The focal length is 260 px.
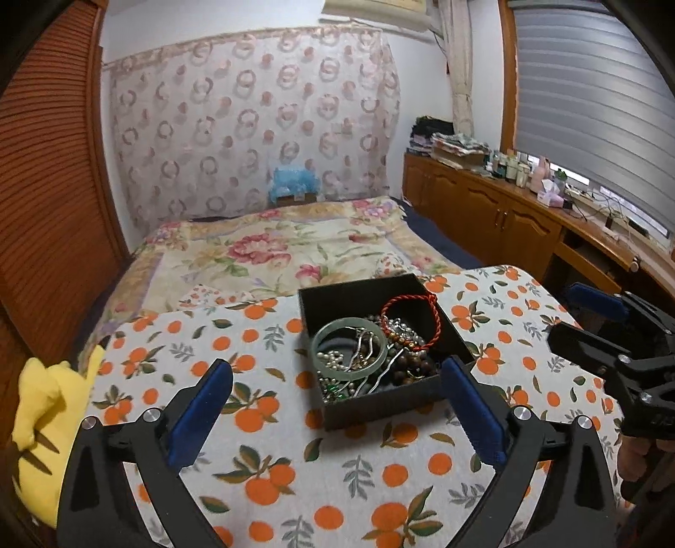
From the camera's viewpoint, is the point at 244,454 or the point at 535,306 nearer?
the point at 244,454

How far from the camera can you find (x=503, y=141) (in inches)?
55.09

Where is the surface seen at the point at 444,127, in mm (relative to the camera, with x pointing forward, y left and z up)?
(1687, -868, 1296)

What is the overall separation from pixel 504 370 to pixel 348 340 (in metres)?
0.181

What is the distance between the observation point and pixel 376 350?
0.770 feet

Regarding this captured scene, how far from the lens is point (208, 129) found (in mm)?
1464

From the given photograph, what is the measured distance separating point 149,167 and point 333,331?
2.063 meters

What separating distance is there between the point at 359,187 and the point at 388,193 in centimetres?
28.0

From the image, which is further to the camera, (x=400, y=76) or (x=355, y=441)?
(x=400, y=76)

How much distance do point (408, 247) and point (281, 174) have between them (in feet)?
4.240

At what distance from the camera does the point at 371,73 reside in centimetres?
151.0

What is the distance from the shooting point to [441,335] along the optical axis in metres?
0.231

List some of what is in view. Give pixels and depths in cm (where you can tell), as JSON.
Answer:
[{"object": "pale green jade bangle", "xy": [322, 337]}, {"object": "red cord bracelet", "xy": [434, 314]}, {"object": "yellow plush toy", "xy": [46, 422]}, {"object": "orange-print tablecloth", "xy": [295, 464], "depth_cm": 16.9}, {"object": "floral blanket", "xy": [274, 249], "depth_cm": 102.7}, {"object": "black open box", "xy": [405, 405], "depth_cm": 19.5}]

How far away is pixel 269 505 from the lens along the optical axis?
0.454 feet

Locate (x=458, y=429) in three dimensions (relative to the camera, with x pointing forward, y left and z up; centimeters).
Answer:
(18.8, -10.8, -12.7)

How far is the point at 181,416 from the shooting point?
0.066 m

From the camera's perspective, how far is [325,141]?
1.802m

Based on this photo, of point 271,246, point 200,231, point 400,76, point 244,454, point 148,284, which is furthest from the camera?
point 400,76
